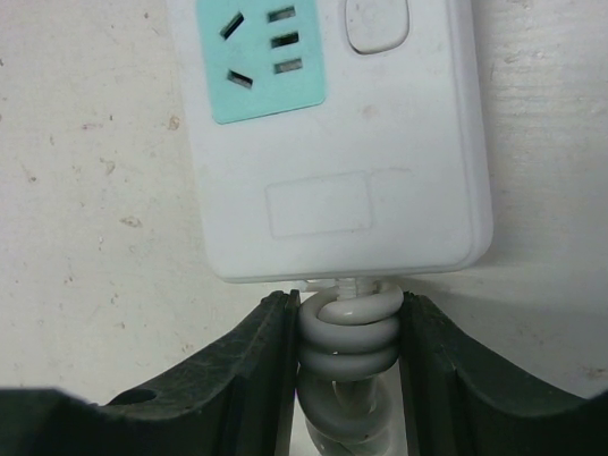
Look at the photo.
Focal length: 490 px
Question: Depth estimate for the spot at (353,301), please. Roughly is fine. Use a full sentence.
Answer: Looking through the camera, the spot at (353,301) is about 13 cm away.

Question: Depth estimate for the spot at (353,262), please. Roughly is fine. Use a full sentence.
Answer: Looking through the camera, the spot at (353,262) is about 12 cm away.

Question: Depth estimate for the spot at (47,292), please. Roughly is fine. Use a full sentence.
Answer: Looking through the camera, the spot at (47,292) is about 23 cm away.

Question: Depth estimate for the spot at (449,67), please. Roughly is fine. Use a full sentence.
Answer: Looking through the camera, the spot at (449,67) is about 11 cm away.

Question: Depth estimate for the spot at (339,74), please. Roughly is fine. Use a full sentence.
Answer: Looking through the camera, the spot at (339,74) is about 12 cm away.

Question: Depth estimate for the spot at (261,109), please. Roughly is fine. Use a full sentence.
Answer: Looking through the camera, the spot at (261,109) is about 13 cm away.

